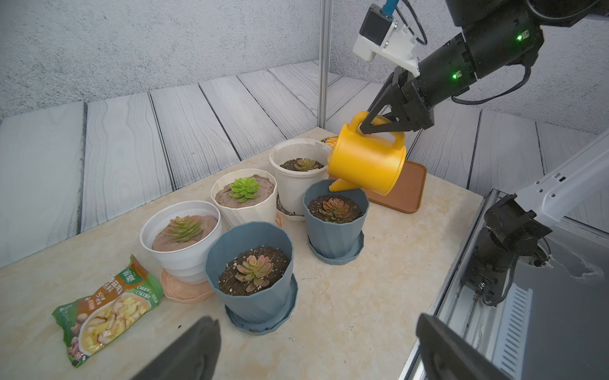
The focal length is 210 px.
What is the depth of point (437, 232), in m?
0.549
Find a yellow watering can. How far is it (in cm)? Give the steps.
Location: (365, 164)
Opposite edges: (333, 145), (400, 172)
Apparent size = sqrt((400 - 333)^2 + (172 - 145)^2) = 72 px
True size: about 11.9 cm
Depth = focal length * true size / apparent size = 210 * 11.9 / 72 = 34.7 cm
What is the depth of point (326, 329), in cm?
37.7
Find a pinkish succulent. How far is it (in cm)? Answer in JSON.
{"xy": [334, 208], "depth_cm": 44.6}
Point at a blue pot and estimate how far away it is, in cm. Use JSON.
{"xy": [336, 230], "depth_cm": 40.2}
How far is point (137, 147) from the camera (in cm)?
54.6
